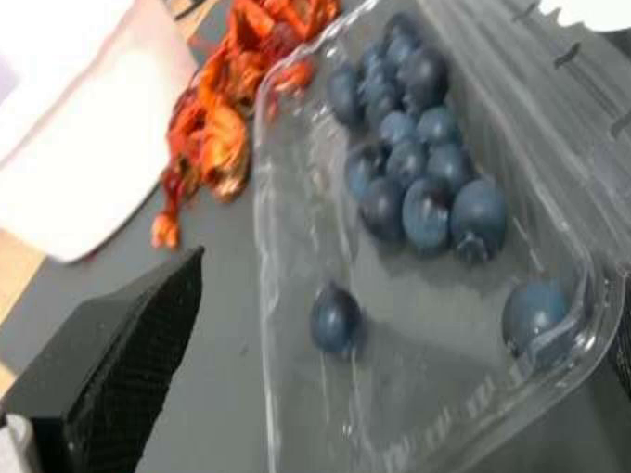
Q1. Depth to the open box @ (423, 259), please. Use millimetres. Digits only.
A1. 178

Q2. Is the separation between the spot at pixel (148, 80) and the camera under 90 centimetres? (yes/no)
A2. yes

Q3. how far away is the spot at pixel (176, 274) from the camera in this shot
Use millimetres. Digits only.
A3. 107

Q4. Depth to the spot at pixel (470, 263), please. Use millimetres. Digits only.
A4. 161

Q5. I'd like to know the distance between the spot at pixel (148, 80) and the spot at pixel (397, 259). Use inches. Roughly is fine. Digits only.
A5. 10

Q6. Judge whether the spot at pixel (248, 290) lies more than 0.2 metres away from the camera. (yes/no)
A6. yes

